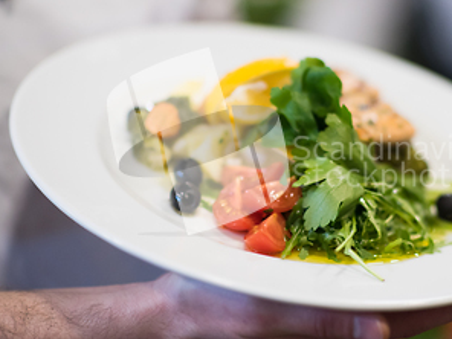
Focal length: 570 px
Measure the width of the lemon wedge at pixel (249,89) from the image. Use cm.
3.2 centimetres
Measure the width of the parsley sprig at pixel (348,180) from the image.
(A) 3.2 centimetres
(B) 6.5 centimetres
B
Out of the lemon wedge at pixel (249,89) and the parsley sprig at pixel (348,180), which one is the farther away?
(A) the parsley sprig
(B) the lemon wedge
B
Give me the range from the camera to the plated salad at pixel (303,171).
(A) 28.2 centimetres
(B) 19.6 centimetres
(C) 13.6 centimetres
(D) 9.4 centimetres
A
